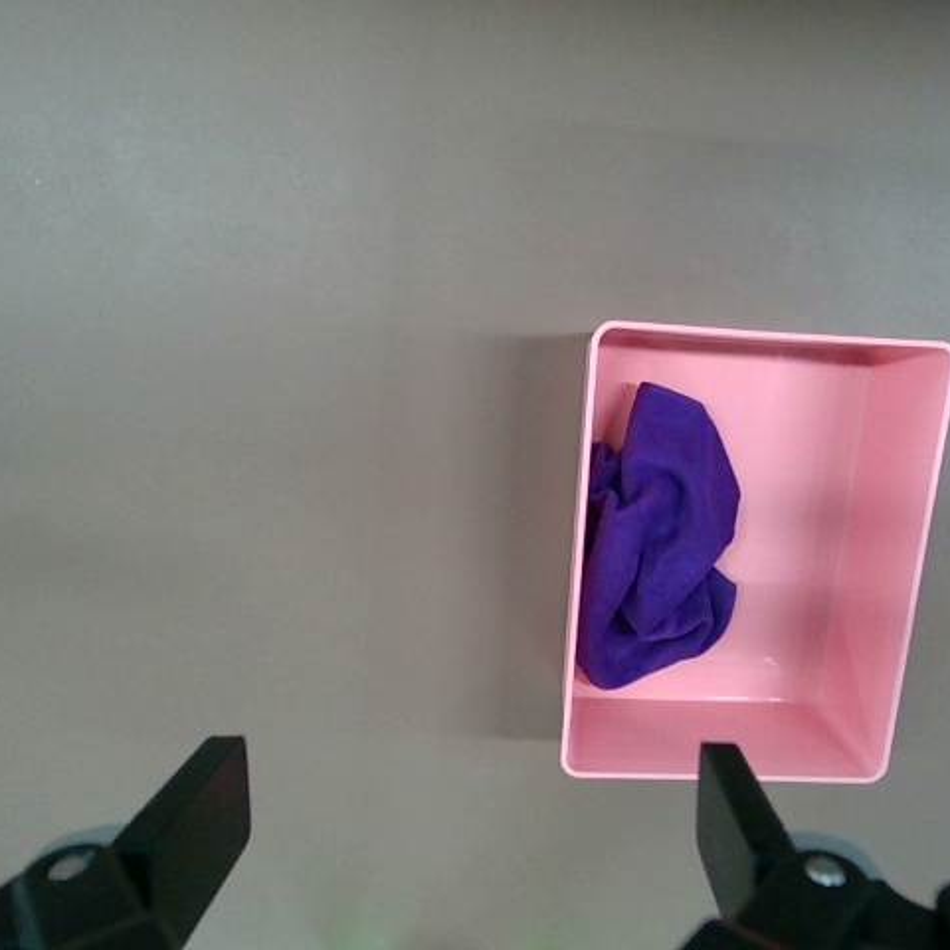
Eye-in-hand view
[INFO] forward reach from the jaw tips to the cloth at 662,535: 16.1 in
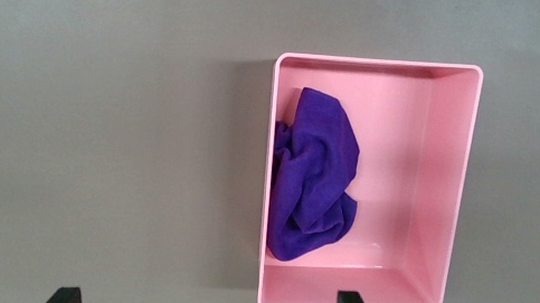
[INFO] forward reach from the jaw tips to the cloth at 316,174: 16.1 in
